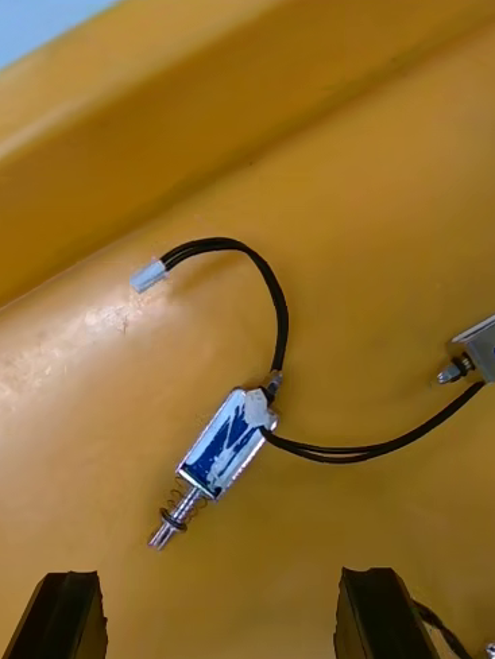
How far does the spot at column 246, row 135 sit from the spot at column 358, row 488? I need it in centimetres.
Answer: 11 centimetres.
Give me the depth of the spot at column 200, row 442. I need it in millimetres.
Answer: 149 millimetres.
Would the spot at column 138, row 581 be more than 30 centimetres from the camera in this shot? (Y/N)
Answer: N.
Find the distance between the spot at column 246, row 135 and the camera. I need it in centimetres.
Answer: 14 centimetres.
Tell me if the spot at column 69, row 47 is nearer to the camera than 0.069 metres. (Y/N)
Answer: N.
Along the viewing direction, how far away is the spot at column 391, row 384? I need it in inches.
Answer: 6 inches.
